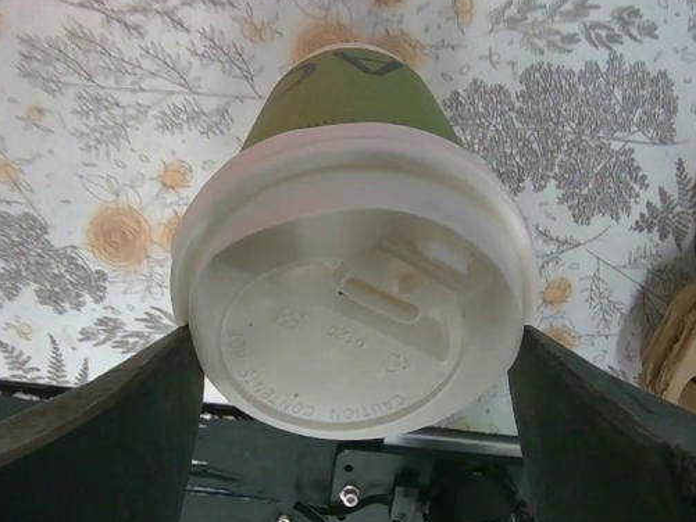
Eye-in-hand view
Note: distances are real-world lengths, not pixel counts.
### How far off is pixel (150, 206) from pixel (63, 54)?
Around 10.2 centimeters

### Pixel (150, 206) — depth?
Around 38.4 centimeters

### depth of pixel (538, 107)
Around 37.6 centimeters

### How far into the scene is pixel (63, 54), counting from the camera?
Around 36.2 centimeters

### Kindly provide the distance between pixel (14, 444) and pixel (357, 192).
Around 7.2 centimeters

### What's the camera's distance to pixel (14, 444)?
Around 7.9 centimeters

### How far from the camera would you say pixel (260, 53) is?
Around 36.5 centimeters

